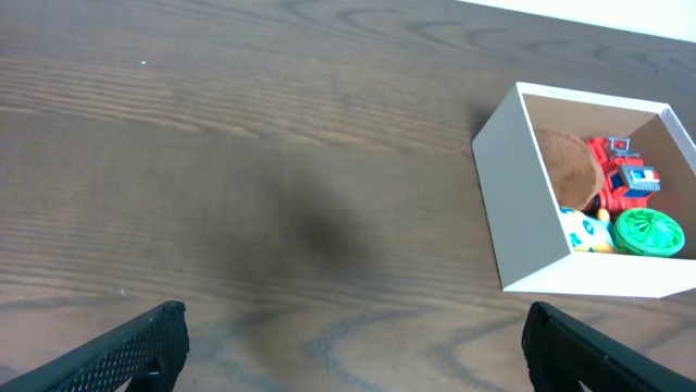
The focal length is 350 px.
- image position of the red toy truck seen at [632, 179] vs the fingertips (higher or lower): higher
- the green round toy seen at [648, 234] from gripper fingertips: 0.363 meters
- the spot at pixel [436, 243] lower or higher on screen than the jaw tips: higher
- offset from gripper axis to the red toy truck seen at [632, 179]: right 0.292 meters, down 0.071 meters
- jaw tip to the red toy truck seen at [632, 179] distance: 0.399 meters
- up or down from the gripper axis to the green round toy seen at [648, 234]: down
